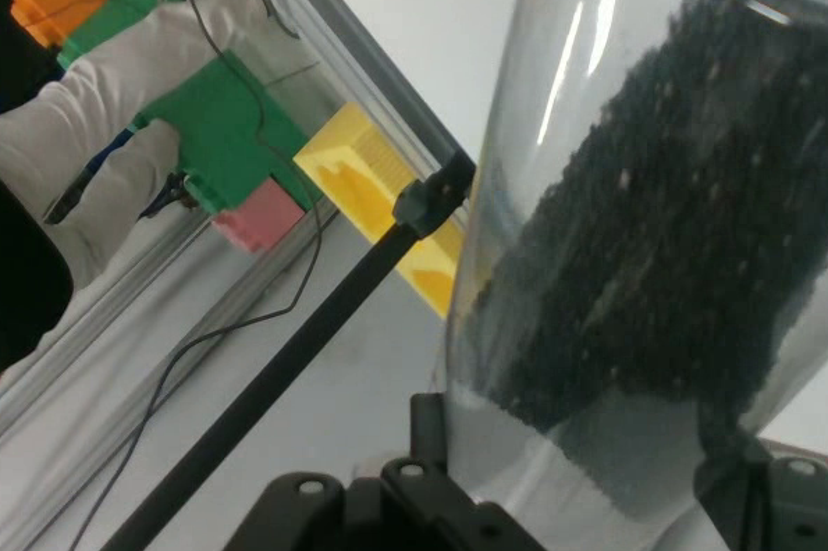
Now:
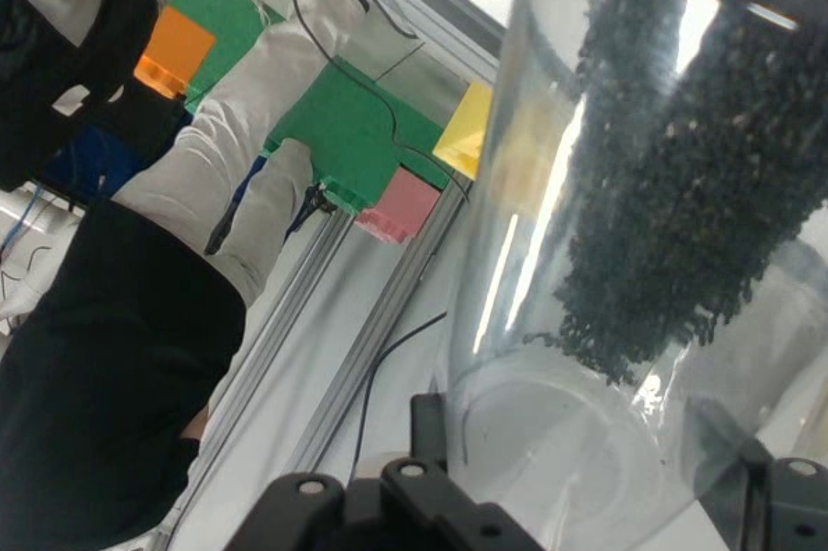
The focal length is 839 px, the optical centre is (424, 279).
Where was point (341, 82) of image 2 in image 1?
[228, 78]
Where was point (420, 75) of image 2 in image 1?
[310, 93]
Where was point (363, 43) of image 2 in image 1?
[259, 46]
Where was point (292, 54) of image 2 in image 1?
[183, 38]
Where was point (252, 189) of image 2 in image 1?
[110, 165]
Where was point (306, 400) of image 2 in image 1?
[115, 392]
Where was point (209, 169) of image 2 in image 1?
[68, 131]
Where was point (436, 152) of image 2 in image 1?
[300, 161]
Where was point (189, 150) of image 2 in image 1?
[52, 107]
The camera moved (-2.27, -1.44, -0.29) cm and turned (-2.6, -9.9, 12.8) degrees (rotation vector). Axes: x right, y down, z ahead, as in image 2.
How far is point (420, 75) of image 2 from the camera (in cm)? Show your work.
In image 1: (310, 93)
Lens distortion: small
Without the rotation = (310, 93) rotated by (2.6, 9.9, -12.8) degrees = (412, 69)
Parallax in x = 412 - 420 = -8 px, too small to triangulate
Depth by eye ≈ 224.7 cm
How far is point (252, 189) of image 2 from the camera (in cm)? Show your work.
In image 1: (110, 165)
Lens distortion: small
Without the rotation = (110, 165) rotated by (2.6, 9.9, -12.8) degrees = (244, 187)
Parallax in x = 244 - 252 = -8 px, too small to triangulate
Depth by eye ≈ 210.7 cm
